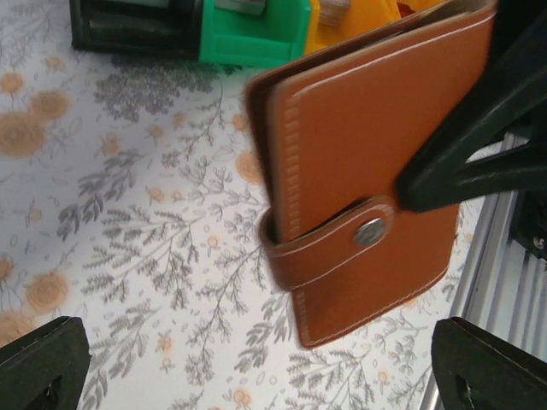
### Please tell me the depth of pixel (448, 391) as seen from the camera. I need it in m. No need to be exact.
0.09 m

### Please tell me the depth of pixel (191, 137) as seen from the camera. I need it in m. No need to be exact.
0.37 m

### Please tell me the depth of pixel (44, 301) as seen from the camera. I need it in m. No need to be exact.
0.27 m

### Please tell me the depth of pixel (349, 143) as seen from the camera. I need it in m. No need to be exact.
0.09 m

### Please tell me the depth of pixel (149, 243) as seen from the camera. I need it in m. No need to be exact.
0.32 m

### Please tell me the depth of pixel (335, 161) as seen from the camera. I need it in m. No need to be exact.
0.10 m

